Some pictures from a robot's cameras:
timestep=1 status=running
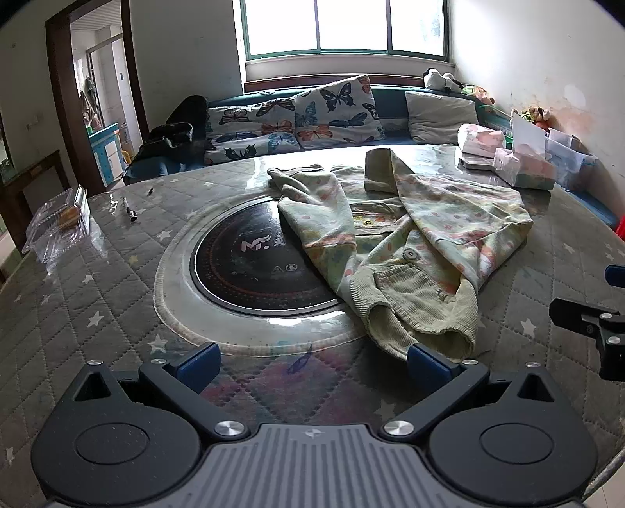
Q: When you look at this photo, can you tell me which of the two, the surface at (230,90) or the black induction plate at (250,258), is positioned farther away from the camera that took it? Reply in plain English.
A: That's the surface at (230,90).
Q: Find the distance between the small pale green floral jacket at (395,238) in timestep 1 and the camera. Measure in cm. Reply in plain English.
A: Somewhere near 29.8cm.
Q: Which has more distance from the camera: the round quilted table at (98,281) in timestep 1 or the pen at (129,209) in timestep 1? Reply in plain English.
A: The pen is farther.
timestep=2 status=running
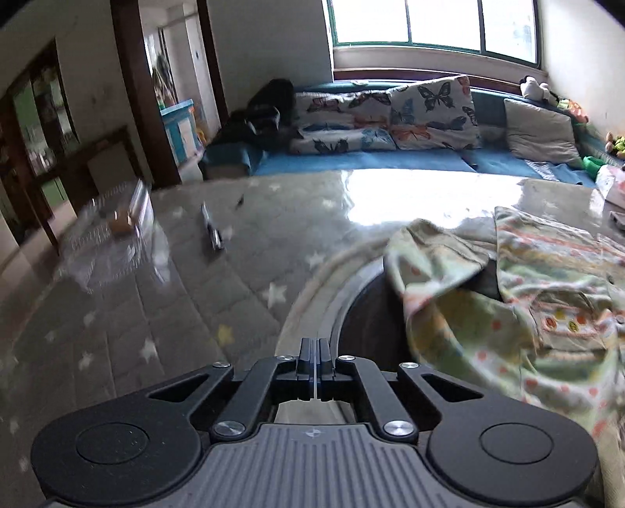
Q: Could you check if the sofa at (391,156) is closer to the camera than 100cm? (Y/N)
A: N
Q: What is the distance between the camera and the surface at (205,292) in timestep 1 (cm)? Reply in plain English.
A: 28.0cm.
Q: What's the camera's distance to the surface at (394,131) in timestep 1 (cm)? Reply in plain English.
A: It's about 184.0cm away.
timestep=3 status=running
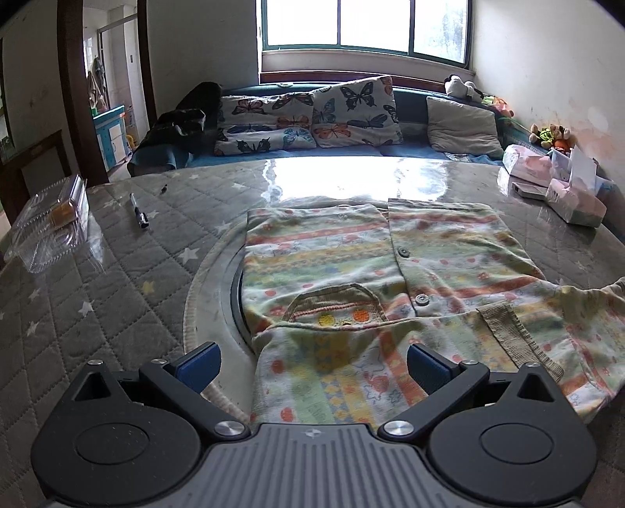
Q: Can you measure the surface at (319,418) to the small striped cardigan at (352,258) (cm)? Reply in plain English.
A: Around 17.0cm.
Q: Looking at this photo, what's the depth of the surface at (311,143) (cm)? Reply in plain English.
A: Approximately 154.2cm.
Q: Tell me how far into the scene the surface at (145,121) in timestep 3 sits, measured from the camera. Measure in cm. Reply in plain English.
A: It's 300.2cm away.
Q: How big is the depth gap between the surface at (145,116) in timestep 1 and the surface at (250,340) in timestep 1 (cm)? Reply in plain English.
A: Roughly 143.6cm farther from the camera.
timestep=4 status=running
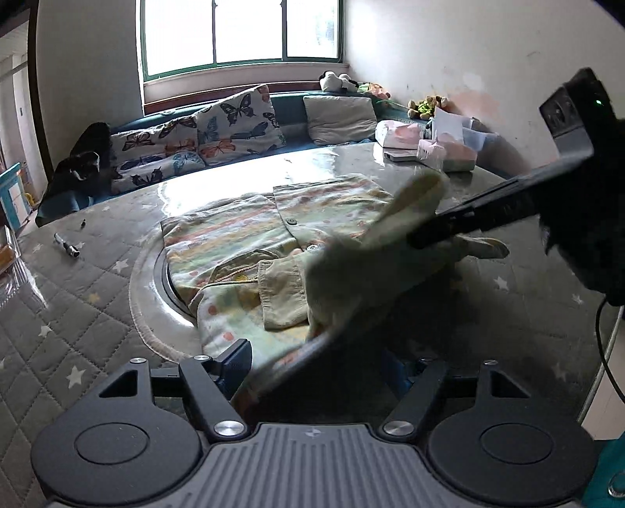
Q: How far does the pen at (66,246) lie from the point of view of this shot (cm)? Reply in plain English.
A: Looks like 32.3cm.
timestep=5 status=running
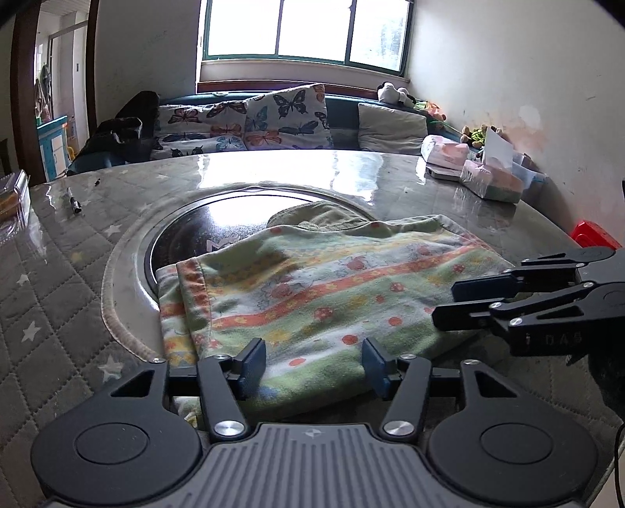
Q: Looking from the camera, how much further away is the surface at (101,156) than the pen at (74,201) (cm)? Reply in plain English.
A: Around 68.8cm, I think.
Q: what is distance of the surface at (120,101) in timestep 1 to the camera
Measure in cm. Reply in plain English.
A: 286.0cm, roughly.
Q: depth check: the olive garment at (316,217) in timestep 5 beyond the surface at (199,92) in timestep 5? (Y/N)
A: N
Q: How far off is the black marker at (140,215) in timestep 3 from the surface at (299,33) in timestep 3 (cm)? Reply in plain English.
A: 260.2cm or so.
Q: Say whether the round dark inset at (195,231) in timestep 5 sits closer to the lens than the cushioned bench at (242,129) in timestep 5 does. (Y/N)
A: Y
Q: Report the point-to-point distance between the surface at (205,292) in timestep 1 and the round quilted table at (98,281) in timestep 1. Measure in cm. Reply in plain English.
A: My estimate is 16.9cm.
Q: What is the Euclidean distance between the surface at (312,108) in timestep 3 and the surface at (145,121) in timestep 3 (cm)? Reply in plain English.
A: Approximately 286.5cm.
